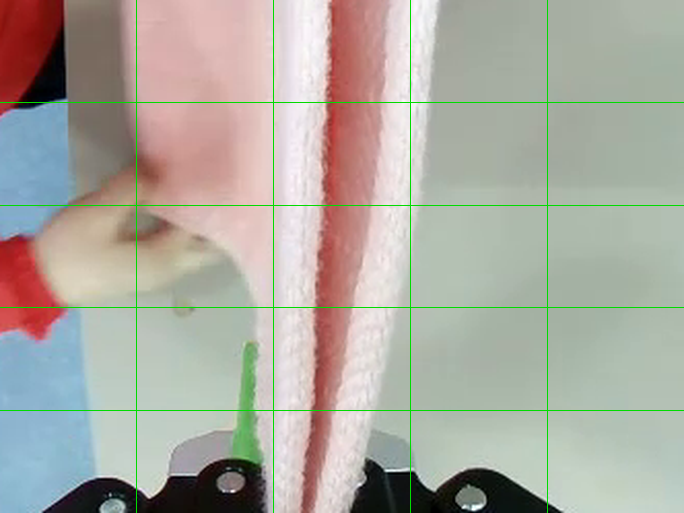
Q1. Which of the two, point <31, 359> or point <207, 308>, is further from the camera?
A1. Point <31, 359>

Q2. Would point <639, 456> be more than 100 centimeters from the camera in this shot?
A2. No

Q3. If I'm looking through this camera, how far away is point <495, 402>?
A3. 56.9 centimeters

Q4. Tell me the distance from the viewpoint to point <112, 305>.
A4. 62.4 centimeters

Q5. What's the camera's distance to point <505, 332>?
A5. 54.8 centimeters

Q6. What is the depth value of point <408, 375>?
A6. 57.8 centimeters

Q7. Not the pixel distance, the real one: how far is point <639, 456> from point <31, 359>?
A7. 164.9 centimeters

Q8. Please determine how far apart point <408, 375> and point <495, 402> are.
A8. 7.1 centimeters

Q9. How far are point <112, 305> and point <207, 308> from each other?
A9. 9.1 centimeters

